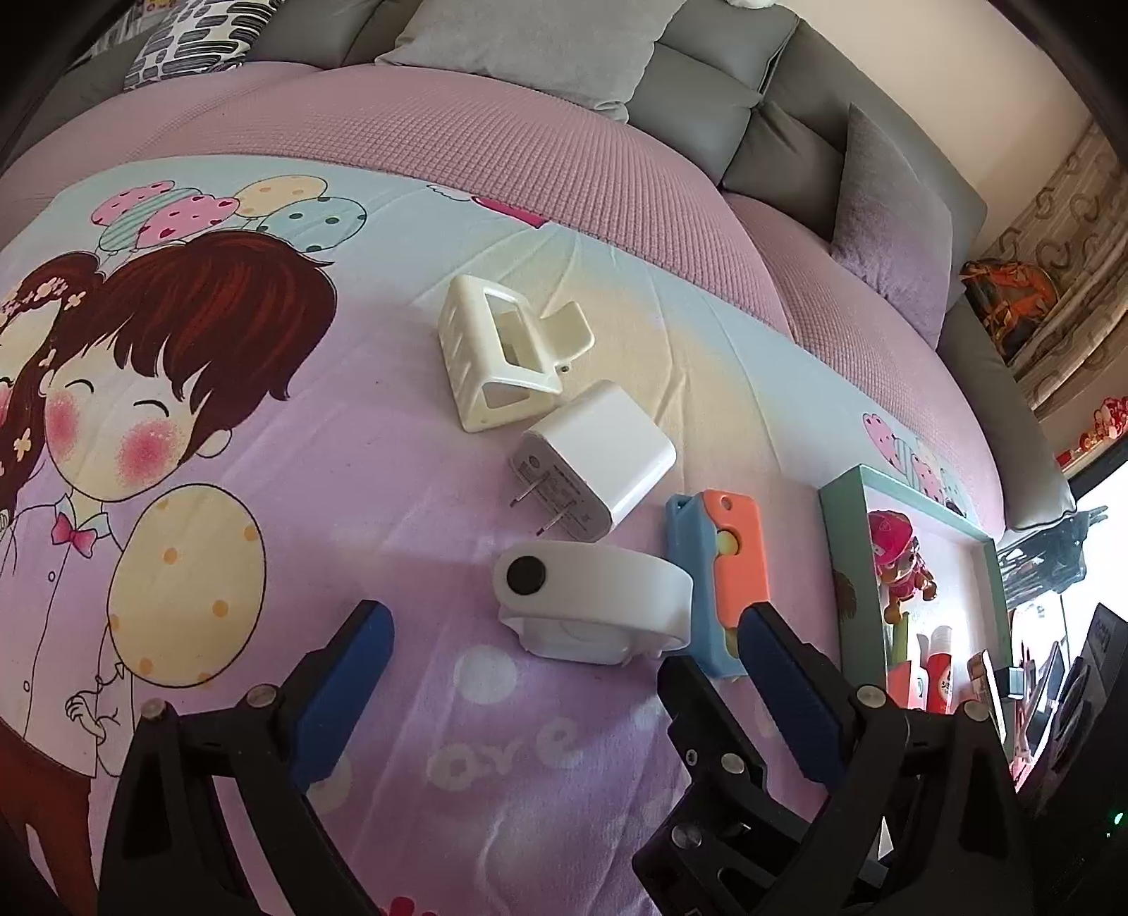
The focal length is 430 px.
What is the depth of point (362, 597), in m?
0.113
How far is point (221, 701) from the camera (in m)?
0.082
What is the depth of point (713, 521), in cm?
15.1
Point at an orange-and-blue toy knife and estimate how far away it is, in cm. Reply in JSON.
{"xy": [716, 564], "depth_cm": 14.3}
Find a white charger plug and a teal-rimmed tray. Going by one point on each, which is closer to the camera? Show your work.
White charger plug: pixel (589, 468), depth ≈ 13.3 cm
Teal-rimmed tray: pixel (842, 564), depth ≈ 18.6 cm
Comparison: 13.3 < 18.6
Closer to the camera: white charger plug
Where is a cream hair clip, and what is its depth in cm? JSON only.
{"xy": [505, 359], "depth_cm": 14.2}
